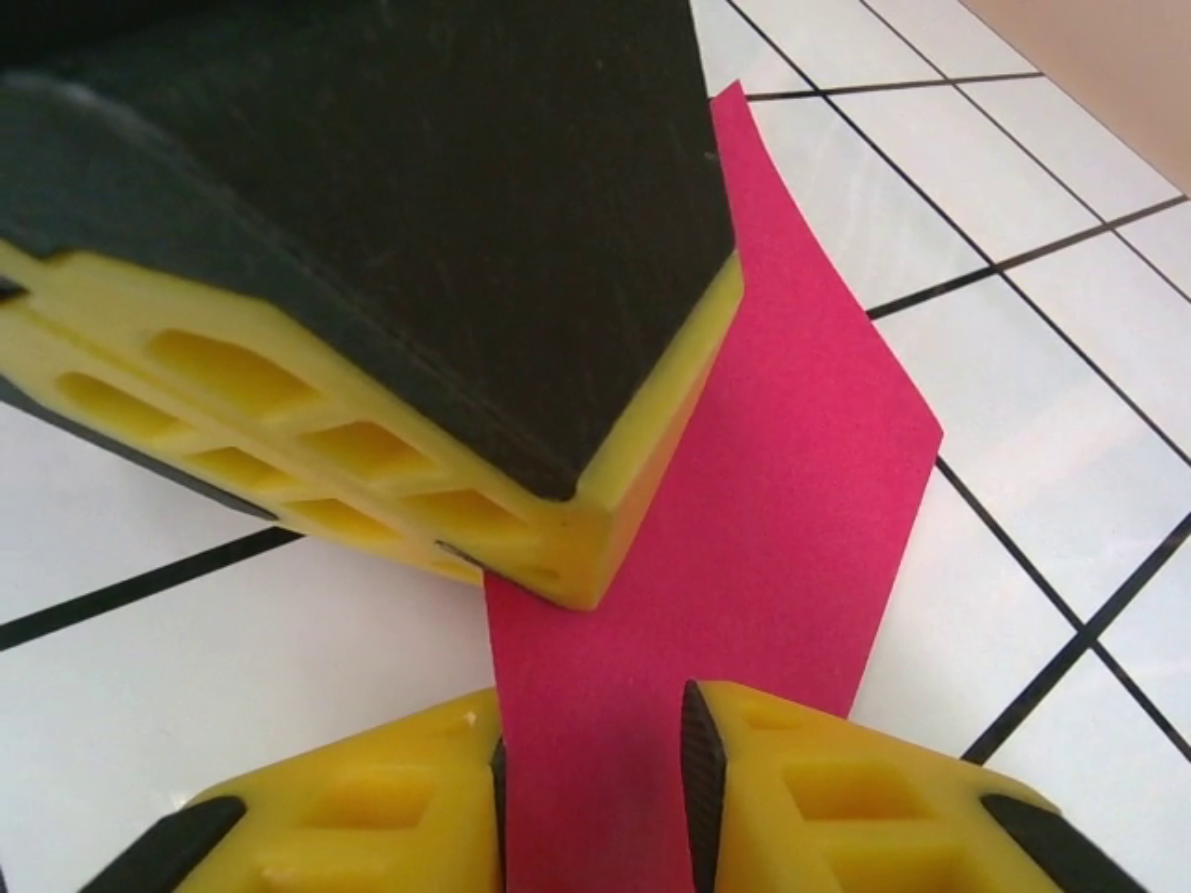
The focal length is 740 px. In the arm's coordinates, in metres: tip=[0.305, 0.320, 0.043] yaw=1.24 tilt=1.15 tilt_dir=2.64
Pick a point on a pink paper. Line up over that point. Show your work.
Pink paper: at (754, 581)
Going straight down, the gripper lands at: (542, 784)
Error right in the picture ≈ 0.034 m
Error up in the picture ≈ 0.035 m
Picture right, in the arm's axes = (cos(yaw), sin(yaw)) = (cos(1.24), sin(1.24)) = (0.325, 0.946)
Picture up, in the arm's axes = (-sin(yaw), cos(yaw)) = (-0.946, 0.325)
Move = error right × picture right + error up × picture up = 0.034 × (0.325, 0.946) + 0.035 × (-0.946, 0.325) = (-0.022, 0.044) m
Target = tip + move = (0.305, 0.320) + (-0.022, 0.044) = (0.283, 0.364) m
Length of the move = √((-0.022)² + 0.044²) = 0.049 m
Already lined up (within 0.02 m)? 0.049 ≥ 0.02, so no
